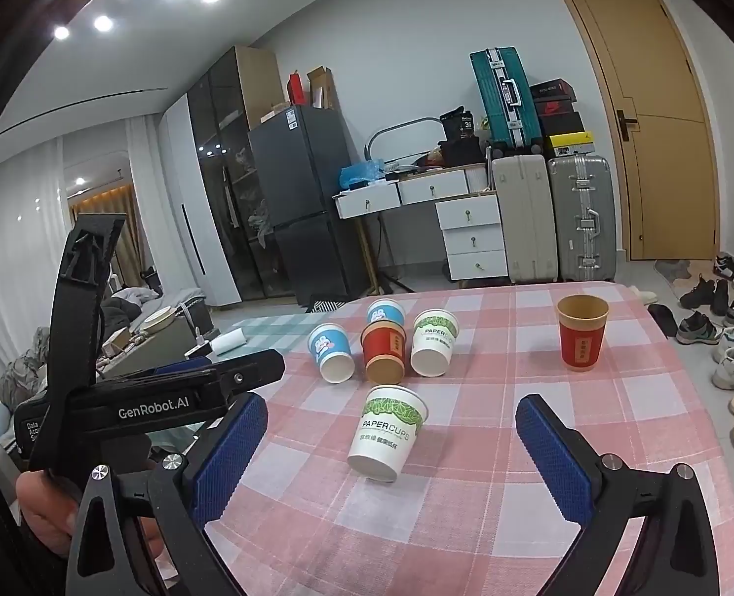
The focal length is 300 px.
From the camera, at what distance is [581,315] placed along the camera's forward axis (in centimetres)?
32.8

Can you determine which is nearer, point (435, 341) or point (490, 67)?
point (435, 341)

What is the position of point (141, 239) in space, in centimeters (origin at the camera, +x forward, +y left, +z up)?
(355.9, 338.5, 91.5)

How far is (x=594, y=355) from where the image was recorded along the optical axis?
0.30 m

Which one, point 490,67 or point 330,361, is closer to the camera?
point 330,361

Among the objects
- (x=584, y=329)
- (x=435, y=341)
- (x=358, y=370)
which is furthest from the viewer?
(x=358, y=370)

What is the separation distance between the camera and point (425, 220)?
2.17m

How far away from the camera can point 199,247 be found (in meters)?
2.78

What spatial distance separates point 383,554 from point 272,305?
102.18 inches

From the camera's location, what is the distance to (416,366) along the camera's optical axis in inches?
16.16

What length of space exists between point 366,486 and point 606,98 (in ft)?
7.90

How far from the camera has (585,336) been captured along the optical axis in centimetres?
29.2

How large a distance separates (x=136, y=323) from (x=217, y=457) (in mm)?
2035

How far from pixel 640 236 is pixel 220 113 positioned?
3515mm

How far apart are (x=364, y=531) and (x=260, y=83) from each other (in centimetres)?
292.3

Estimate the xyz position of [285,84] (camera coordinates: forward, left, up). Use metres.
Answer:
(2.194, 0.784, 1.949)

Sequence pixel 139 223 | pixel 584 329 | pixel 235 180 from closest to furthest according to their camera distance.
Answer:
pixel 584 329, pixel 235 180, pixel 139 223

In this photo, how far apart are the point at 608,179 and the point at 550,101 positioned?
1.843ft

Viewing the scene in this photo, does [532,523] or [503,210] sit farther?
[503,210]

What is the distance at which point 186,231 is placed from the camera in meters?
2.77

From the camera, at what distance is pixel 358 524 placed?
0.740ft

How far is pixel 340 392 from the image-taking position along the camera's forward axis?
17.23 inches

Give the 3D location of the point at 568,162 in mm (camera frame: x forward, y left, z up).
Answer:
(1182, -1009, 718)
